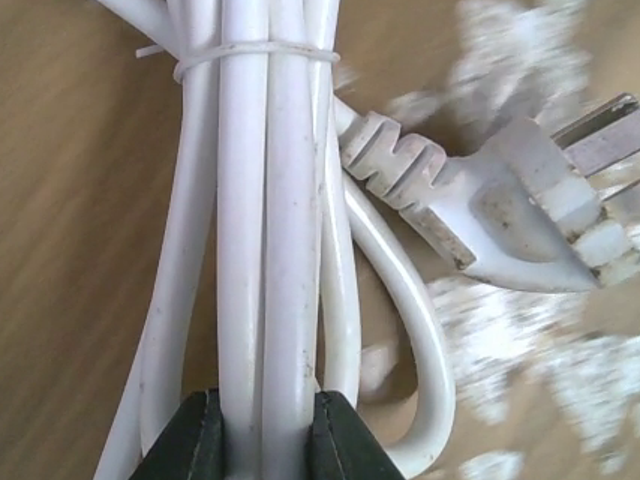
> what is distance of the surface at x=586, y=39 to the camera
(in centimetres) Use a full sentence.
The z-distance from the camera to the surface at x=586, y=39 is 12.7 centimetres.
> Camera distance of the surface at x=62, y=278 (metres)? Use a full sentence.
The camera sees the surface at x=62, y=278 at a depth of 0.120 metres.
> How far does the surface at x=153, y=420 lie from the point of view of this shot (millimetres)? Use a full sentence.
Along the camera's viewing axis, the surface at x=153, y=420 is 93 millimetres out.
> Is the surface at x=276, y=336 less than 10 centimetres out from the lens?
Yes.
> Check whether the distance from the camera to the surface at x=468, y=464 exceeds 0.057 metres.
Yes.
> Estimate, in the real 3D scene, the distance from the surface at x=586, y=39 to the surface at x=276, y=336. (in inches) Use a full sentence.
In the real scene, the surface at x=586, y=39 and the surface at x=276, y=336 are separated by 3.8 inches, point to point.
